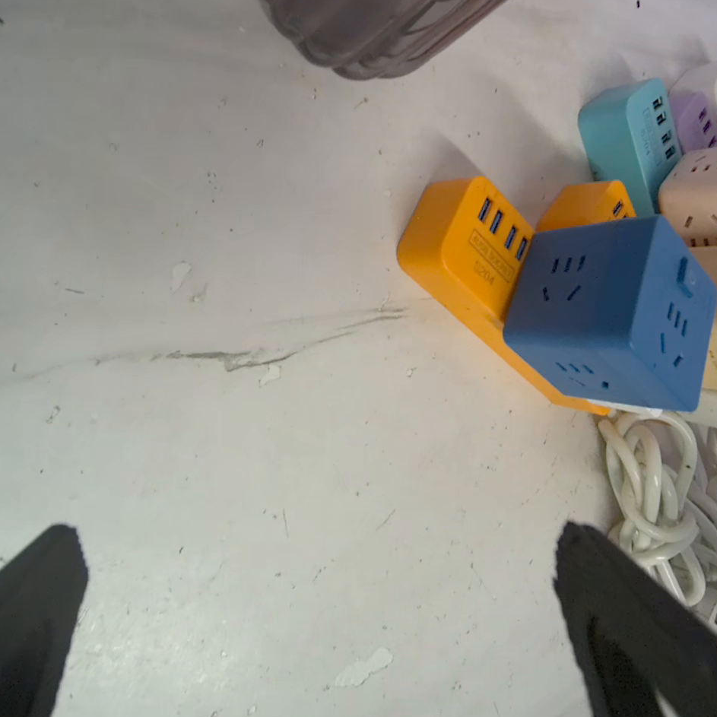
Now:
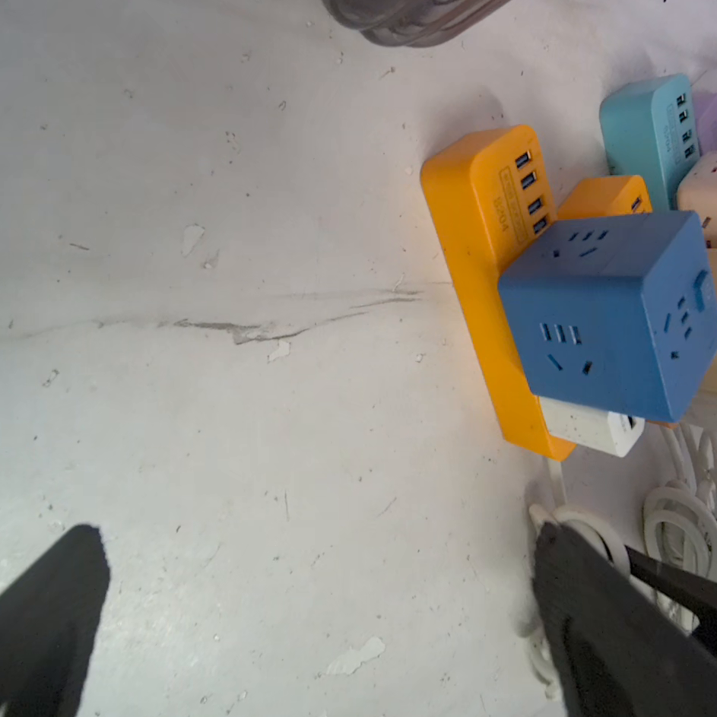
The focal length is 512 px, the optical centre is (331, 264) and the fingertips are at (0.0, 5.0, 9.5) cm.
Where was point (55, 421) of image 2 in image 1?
[59, 454]
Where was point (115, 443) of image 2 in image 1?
[116, 472]
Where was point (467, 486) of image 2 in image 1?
[467, 495]
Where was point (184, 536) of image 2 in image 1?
[186, 557]
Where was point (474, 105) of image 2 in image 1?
[449, 125]
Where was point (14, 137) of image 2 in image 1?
[8, 196]
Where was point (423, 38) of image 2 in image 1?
[391, 69]
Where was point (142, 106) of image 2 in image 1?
[126, 158]
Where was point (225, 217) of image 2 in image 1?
[211, 252]
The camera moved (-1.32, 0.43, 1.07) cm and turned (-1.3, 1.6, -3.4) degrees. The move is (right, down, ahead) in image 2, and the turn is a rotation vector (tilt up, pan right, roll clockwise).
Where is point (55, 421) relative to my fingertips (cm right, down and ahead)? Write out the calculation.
In image 1: (59, 454)
Lens distortion: small
Corrected for the turn = (59, 454) rotated by (1.3, -1.6, 3.4) degrees = (32, 427)
Shift in x = 32 − 55 = -23 px
Pixels from centre = 32 − 331 = -299 px
Depth = (focal length × move right − pixels from centre × move ahead) ÷ shift = (512 × (-1.32) − (-299) × 1.07) ÷ (-23) = (-675.84 − (-319.93)) ÷ (-23) = -355.91 ÷ (-23) = 15.5 cm
Right of the camera ≈ -8.4 cm
Down from the camera ≈ 4.5 cm
From the fingertips = (right, down, depth) − fingertips = (-8.4, 4.5, 15.5) − (0.0, 5.0, 9.5) = (-8.4, -0.5, 6.0) cm
Between the fingers? no
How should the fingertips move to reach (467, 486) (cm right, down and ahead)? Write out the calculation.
In image 1: (467, 495)
Lens distortion: small
Corrected for the turn = (467, 495) rotated by (1.3, -1.6, 3.4) degrees = (437, 487)
Shift in x = 437 − 467 = -30 px
Pixels from centre = 437 − 331 = 106 px
Depth = (focal length × move right − pixels from centre × move ahead) ÷ shift = (512 × (-1.32) − 106 × 1.07) ÷ (-30) = (-675.84 − 113.42) ÷ (-30) = -789.26 ÷ (-30) = 26.3 cm
Right of the camera ≈ 7.0 cm
Down from the camera ≈ 10.7 cm
From the fingertips = (right, down, depth) − fingertips = (7.0, 10.7, 26.3) − (0.0, 5.0, 9.5) = (7.0, 5.7, 16.8) cm
Between the fingers? no
